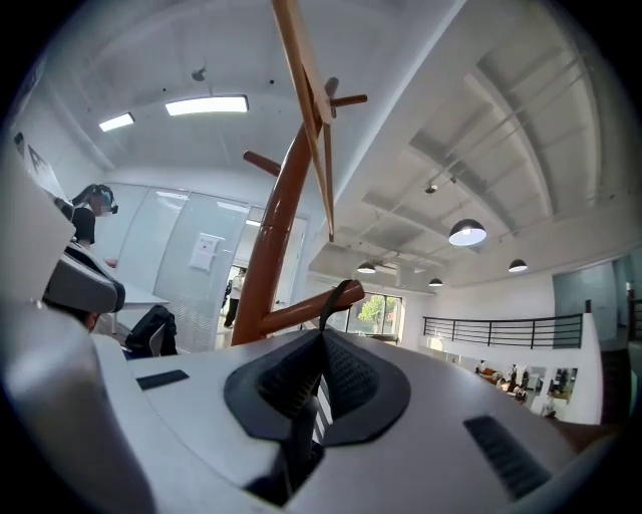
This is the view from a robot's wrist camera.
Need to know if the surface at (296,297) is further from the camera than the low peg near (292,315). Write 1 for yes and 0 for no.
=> 1
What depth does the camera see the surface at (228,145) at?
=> 2.1 m
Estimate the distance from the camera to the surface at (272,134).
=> 2.0 m
